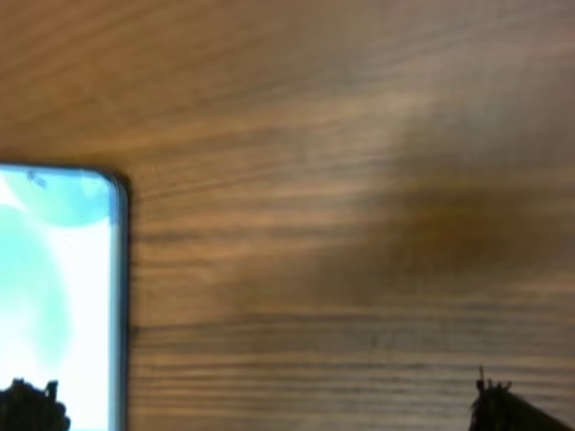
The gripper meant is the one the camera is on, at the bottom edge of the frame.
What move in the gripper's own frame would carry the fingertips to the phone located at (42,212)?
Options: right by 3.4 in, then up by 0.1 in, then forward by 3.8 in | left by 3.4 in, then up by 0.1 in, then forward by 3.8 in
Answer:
left by 3.4 in, then up by 0.1 in, then forward by 3.8 in
